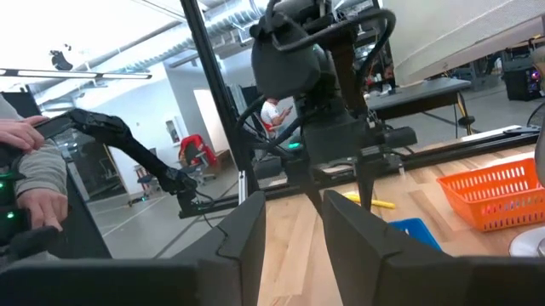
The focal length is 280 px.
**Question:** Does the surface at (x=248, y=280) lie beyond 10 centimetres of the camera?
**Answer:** No

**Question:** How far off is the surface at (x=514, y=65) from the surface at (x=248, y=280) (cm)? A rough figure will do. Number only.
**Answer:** 497

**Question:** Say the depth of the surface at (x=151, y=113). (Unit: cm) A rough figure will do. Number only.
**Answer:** 492

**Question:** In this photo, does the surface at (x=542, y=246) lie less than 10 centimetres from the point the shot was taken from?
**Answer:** No

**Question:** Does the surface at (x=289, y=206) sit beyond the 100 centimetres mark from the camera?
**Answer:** No

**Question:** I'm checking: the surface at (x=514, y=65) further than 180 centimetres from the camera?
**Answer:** Yes

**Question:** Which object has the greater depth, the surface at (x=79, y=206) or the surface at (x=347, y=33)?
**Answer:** surface at (x=79, y=206)

